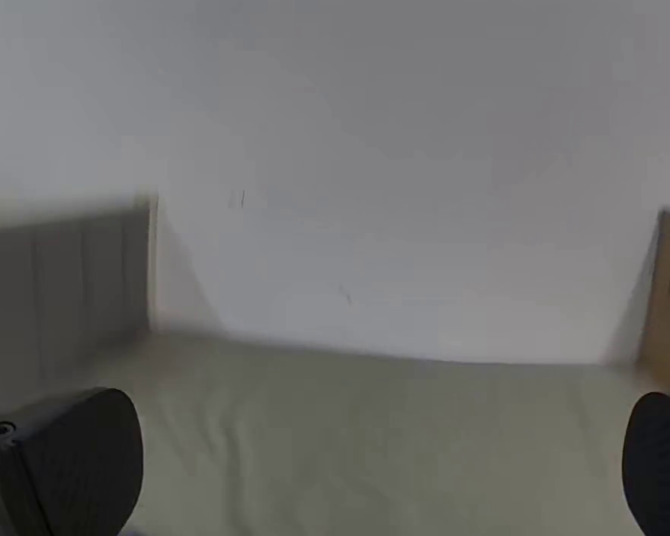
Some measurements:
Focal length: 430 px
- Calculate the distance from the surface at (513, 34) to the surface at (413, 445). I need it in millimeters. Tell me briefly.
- 1067 mm
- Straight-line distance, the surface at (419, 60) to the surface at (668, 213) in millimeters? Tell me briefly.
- Around 883 mm.
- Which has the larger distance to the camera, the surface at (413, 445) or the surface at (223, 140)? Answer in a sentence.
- The more distant is the surface at (223, 140).
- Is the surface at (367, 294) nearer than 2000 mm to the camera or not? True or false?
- true
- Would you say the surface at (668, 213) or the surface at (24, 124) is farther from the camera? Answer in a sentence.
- The surface at (24, 124) is the more distant one.
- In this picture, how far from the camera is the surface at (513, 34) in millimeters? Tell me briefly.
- Roughly 1005 mm.
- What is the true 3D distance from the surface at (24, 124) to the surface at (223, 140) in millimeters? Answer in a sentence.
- I get 848 mm.
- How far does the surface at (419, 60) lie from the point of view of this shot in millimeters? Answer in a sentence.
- I'd estimate 1062 mm.
